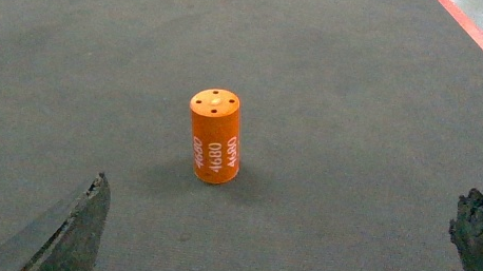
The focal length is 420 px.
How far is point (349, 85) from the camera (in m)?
0.574
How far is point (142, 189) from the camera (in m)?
0.398
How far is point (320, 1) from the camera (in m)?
0.874
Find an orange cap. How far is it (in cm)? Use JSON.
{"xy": [216, 136], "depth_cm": 37.3}
